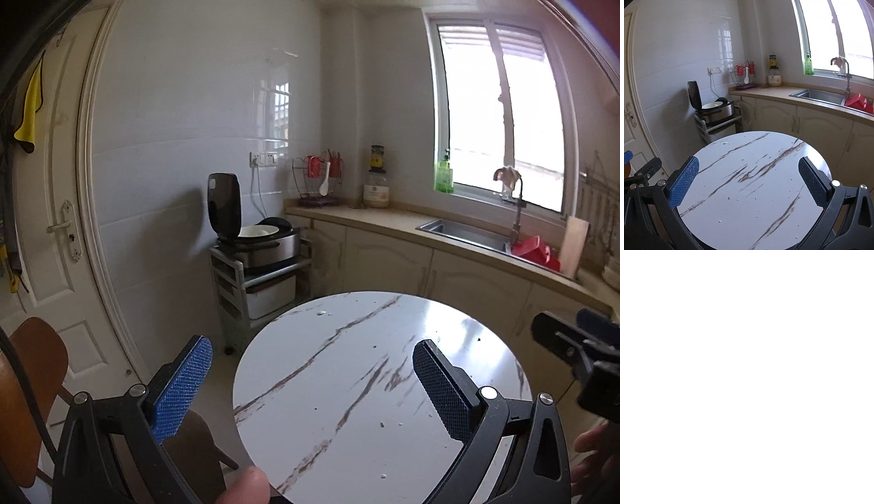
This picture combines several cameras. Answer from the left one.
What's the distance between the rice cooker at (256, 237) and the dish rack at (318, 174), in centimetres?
roughly 63.6 centimetres
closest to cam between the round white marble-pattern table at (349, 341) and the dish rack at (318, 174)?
The round white marble-pattern table is closer.
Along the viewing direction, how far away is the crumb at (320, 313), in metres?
Its depth is about 0.636 metres.
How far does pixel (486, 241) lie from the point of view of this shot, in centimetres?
Depth: 118.1 centimetres.
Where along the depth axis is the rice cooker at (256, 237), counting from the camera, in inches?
I'd estimate 47.1 inches.
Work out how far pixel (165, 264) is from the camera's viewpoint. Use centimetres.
That's 121.0 centimetres.
